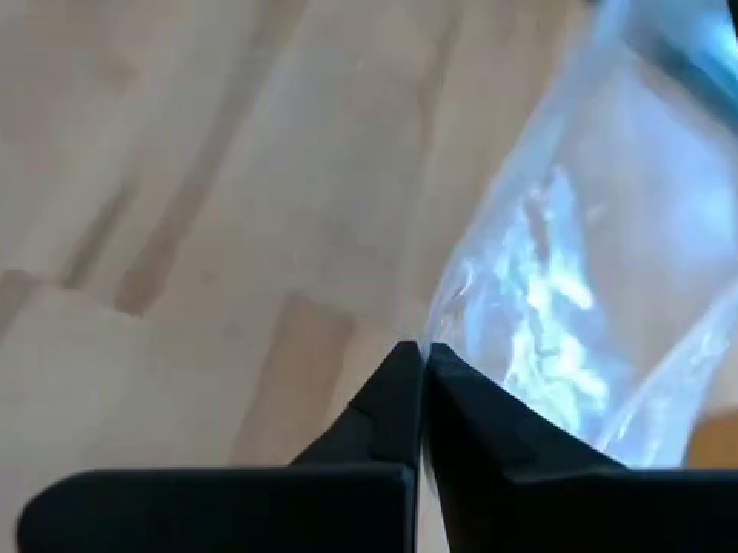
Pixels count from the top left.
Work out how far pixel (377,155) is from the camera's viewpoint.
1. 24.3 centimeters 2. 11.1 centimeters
1.
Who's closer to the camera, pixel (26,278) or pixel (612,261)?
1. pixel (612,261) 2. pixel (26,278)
2.
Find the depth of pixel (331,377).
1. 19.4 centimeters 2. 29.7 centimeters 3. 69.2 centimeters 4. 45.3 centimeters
1.
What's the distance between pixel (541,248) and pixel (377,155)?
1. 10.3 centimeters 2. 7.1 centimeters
1.
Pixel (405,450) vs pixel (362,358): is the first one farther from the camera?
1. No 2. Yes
1.
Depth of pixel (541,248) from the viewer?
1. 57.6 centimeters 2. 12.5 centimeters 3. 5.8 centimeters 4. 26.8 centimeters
4.
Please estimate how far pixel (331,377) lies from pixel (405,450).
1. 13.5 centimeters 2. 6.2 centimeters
1.
